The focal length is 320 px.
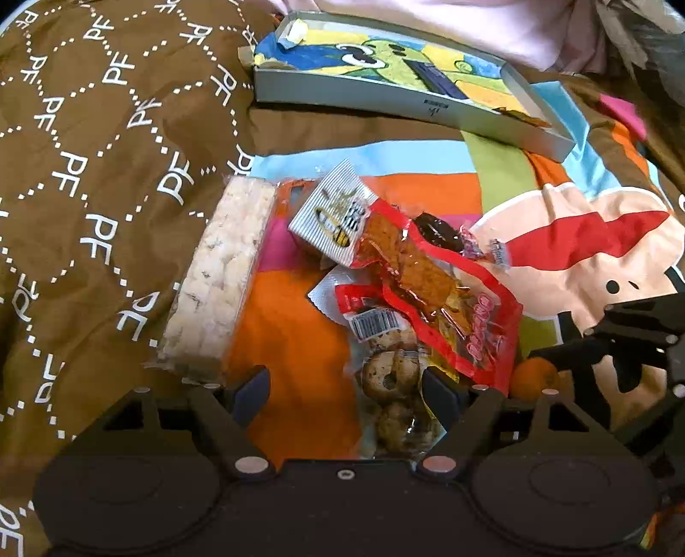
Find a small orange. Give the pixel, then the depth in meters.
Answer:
(535, 377), 0.162 meters

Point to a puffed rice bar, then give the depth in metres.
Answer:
(223, 274), 0.160 metres

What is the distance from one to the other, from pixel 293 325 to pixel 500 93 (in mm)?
443

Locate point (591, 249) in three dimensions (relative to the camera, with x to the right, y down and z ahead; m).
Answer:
(0.241, -0.046, 0.246)

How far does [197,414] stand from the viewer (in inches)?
2.98

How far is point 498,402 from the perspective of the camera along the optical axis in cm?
8.7

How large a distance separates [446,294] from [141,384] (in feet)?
0.582

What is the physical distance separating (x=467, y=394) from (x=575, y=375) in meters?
0.145

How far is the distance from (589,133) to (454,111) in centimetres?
23.7

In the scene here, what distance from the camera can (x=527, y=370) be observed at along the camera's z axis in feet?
0.554

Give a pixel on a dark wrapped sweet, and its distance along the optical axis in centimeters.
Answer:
(437, 232), 22.0 centimeters

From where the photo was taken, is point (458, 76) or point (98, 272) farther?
point (458, 76)

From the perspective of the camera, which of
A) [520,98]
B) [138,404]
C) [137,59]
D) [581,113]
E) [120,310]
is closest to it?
[138,404]

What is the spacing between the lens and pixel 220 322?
0.486ft

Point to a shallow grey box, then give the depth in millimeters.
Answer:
(343, 92), 248 millimeters

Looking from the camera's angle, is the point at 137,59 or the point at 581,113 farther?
the point at 581,113

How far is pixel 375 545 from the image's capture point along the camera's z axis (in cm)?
4.0

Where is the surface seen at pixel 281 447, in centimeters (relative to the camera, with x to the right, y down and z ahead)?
(-3.3, 7.7, 14.7)

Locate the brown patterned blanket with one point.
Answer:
(86,129)

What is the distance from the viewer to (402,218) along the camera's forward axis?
0.198m

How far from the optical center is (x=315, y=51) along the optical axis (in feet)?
1.058

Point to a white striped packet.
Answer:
[338, 214]

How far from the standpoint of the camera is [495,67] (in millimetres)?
388
